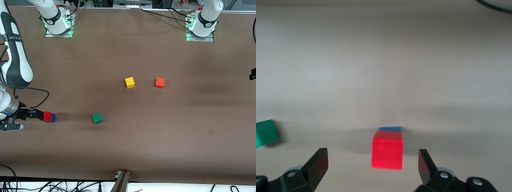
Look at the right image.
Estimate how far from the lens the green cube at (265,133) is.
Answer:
From the lens, the green cube at (265,133) is about 33 cm away.
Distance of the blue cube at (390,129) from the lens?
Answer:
The depth of the blue cube at (390,129) is 32 cm.
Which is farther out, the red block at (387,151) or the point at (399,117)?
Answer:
Between the red block at (387,151) and the point at (399,117), the object deeper in the scene is the point at (399,117).
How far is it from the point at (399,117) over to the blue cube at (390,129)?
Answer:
The estimated distance from the blue cube at (390,129) to the point at (399,117) is 3 cm.
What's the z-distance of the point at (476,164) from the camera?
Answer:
From where the picture was taken, the point at (476,164) is about 33 cm away.
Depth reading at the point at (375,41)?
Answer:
The range from the camera to the point at (375,41) is 34 cm.
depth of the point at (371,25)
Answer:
The range from the camera to the point at (371,25) is 34 cm.
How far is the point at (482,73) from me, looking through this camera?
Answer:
From where the picture was taken, the point at (482,73) is about 32 cm away.
